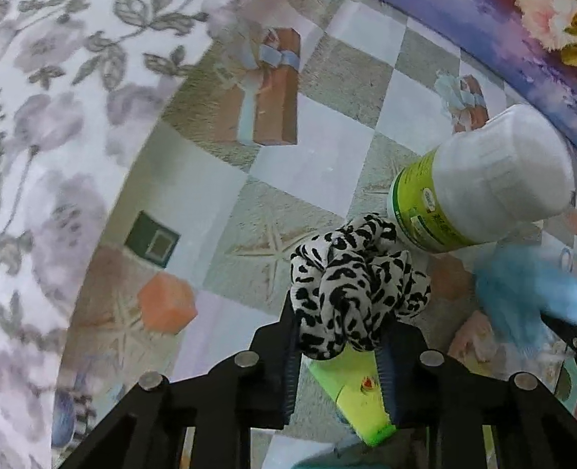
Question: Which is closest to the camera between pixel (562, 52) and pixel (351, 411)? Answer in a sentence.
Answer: Pixel (351, 411) is the nearer one.

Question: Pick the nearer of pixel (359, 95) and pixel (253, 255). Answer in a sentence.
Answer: The closer one is pixel (253, 255).

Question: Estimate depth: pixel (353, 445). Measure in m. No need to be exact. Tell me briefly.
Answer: Around 0.16m.

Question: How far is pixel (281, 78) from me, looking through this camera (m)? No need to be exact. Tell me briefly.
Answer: 0.19m or so.

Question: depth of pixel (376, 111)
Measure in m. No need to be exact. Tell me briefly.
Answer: About 0.20m.

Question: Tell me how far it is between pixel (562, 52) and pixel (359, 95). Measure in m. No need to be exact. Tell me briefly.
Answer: Straight line: 0.24m.

